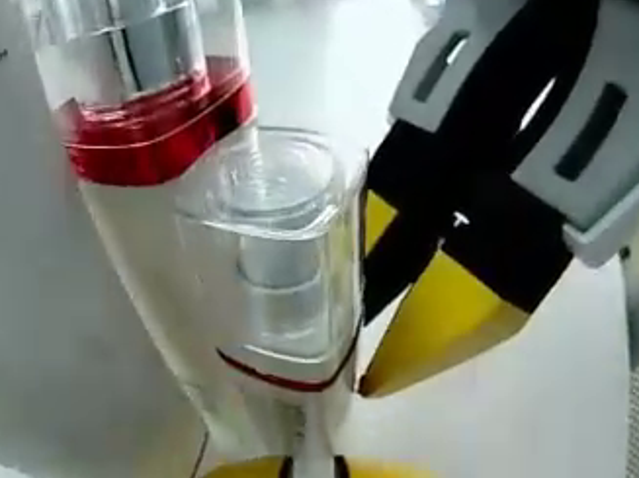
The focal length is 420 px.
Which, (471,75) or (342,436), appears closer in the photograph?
(471,75)

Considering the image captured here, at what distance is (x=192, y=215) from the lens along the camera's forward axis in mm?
67

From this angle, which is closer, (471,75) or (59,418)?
(59,418)

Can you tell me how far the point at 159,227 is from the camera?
0.07 metres

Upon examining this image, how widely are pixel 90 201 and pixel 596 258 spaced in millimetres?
100

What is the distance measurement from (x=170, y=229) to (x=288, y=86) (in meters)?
0.36

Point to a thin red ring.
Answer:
[301,381]

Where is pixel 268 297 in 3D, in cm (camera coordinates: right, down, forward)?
(-0.8, 0.9, 6.5)

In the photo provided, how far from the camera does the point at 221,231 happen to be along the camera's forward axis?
0.06 metres

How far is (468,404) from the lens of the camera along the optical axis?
0.15 metres

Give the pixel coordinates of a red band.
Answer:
[145,139]

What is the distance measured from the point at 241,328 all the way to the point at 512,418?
0.14 m

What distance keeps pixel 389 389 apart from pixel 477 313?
33 millimetres

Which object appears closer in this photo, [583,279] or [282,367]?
[282,367]

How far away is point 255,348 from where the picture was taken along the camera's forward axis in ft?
0.24

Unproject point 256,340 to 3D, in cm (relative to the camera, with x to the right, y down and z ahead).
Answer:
(-1.1, 1.8, 7.1)

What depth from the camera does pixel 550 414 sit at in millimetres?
147

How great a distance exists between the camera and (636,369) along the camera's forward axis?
0.16m

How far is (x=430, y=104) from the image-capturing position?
0.350 ft
